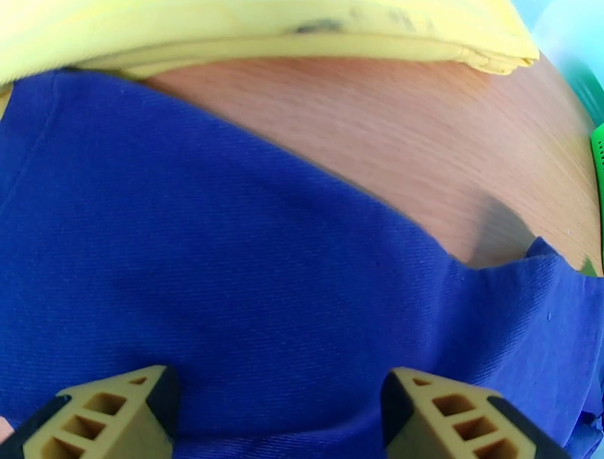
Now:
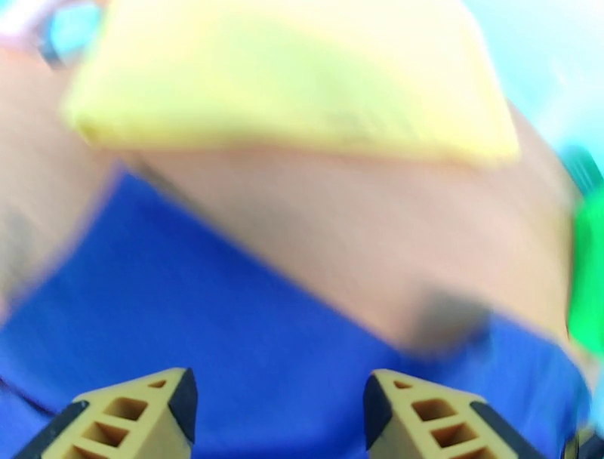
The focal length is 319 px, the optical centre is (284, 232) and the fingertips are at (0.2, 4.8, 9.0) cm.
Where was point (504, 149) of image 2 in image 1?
[523, 50]
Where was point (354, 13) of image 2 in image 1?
out of view
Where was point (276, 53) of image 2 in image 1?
out of view
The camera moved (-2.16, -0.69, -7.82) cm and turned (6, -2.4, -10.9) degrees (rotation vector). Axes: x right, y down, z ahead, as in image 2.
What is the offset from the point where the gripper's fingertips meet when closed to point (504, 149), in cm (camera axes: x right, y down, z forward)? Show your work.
Same point in image 1: (523, 50)
Lens distortion: too large to triangulate
Depth by eye: about 20.6 cm
Right of the camera: about 18.3 cm
Down from the camera: about -6.9 cm
From the fingertips = (right, down, depth) - fingertips = (18.3, -6.9, 20.6) - (0.2, 4.8, 9.0) = (18.1, -11.7, 11.6) cm
Between the fingers? no
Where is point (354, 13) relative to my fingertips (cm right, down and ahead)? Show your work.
Same point in image 1: out of view, so can't triangulate
Depth by eye: about 20.1 cm
Right of the camera: about 5.6 cm
Down from the camera: about -17.4 cm
From the fingertips = (right, down, depth) - fingertips = (5.6, -17.4, 20.1) - (0.2, 4.8, 9.0) = (5.4, -22.2, 11.1) cm
Between the fingers? no
